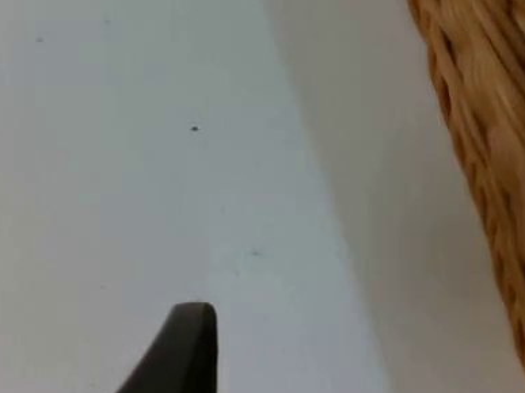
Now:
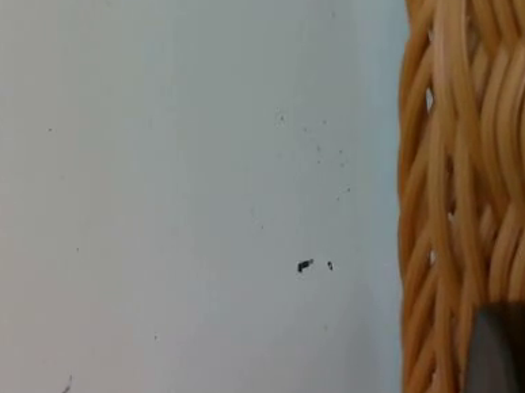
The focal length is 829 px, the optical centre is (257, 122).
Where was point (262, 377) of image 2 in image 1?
out of view
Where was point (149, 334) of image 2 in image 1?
out of view
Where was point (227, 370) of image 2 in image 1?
out of view
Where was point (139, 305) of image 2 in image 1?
out of view
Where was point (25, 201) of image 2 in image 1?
out of view
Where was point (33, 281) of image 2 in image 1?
out of view
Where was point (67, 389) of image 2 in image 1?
out of view
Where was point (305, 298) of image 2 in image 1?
out of view
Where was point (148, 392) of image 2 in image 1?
out of view
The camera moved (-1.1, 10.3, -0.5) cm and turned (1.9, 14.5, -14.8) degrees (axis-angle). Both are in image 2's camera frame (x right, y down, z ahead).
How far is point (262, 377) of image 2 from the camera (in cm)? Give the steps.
Same point in image 1: out of view, so can't triangulate
Estimated depth ≈ 28.7 cm
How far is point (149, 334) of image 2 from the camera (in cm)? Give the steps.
Same point in image 1: out of view, so can't triangulate
Estimated depth ≈ 26.1 cm
